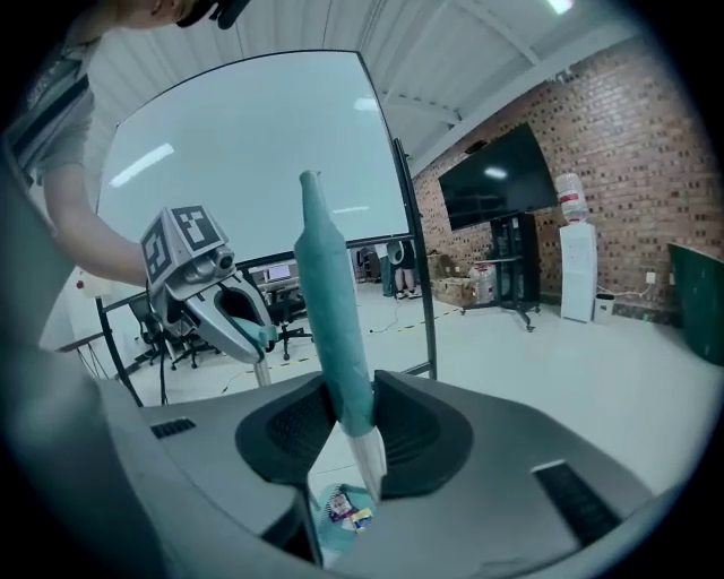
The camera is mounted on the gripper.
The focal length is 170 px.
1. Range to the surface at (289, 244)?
400 mm
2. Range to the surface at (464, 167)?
1350 mm
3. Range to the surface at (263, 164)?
357 mm
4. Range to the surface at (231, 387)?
1078 mm
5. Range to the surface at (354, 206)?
424 mm
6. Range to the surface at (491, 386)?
694 mm
